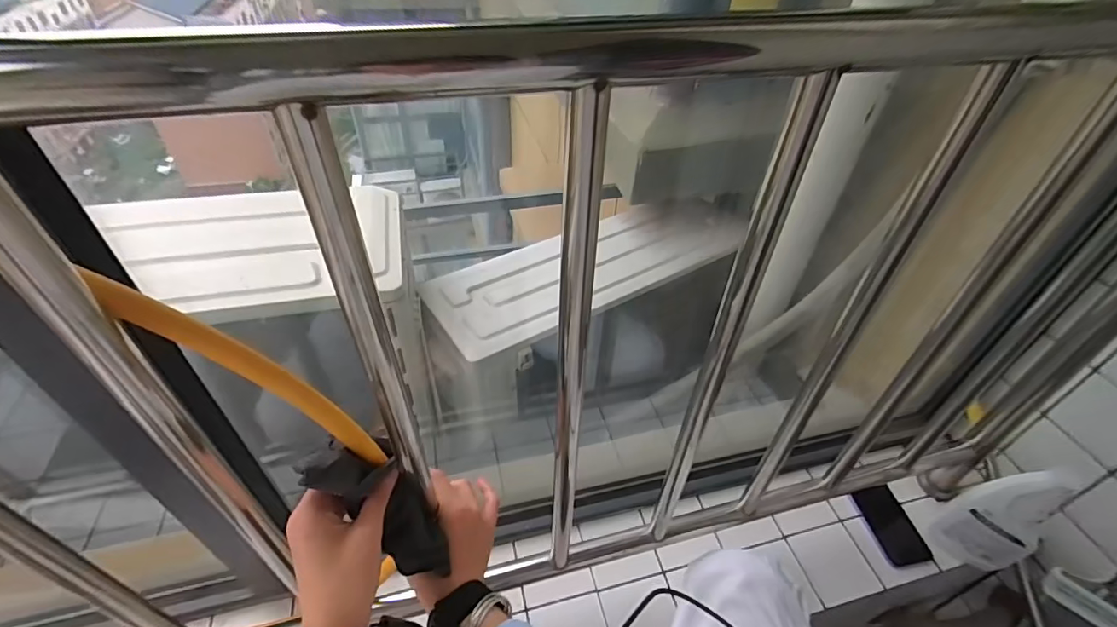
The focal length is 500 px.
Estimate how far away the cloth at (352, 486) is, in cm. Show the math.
Edges: (311, 453), (448, 575)
Physical size ≈ 14.5 cm
Size in the image = √((448 - 311)² + (575 - 453)²) = 183 px
Depth = focal length × physical size / size in the image = 500 × 14.5 / 183 = 39.6 cm
